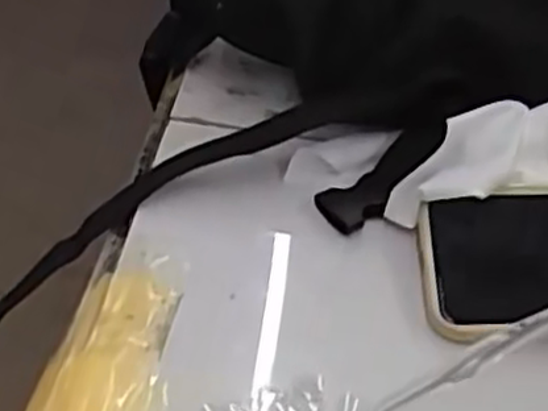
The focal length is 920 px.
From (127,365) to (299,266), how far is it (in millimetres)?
100

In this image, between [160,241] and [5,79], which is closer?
[160,241]

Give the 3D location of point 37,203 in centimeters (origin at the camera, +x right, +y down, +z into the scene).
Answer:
(-38.2, -0.3, 149.3)

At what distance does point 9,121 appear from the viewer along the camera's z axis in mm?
1416

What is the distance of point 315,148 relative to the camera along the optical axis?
477 millimetres

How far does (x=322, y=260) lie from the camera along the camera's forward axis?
443 millimetres

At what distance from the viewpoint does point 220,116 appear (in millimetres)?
496

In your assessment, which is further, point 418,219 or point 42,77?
point 42,77

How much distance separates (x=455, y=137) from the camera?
441mm

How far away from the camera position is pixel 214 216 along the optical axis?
454mm

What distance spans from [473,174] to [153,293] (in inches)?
6.30

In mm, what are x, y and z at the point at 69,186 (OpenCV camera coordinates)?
(-326, -30, 1468)

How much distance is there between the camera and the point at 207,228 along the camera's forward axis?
1.465 feet

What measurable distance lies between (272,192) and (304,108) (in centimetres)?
4.6

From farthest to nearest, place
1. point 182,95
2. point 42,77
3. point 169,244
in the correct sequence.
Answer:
point 42,77
point 182,95
point 169,244

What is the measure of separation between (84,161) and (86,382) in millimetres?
1083

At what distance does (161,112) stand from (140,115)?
0.83 metres

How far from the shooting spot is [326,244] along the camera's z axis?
1.467 feet

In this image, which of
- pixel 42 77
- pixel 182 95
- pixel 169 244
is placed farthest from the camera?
pixel 42 77

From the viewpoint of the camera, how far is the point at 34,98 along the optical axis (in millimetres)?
1381

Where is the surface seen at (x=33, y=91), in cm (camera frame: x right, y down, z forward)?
(-35.7, -17.0, 137.2)

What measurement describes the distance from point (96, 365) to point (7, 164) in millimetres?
1145

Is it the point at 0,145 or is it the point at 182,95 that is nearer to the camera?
the point at 182,95
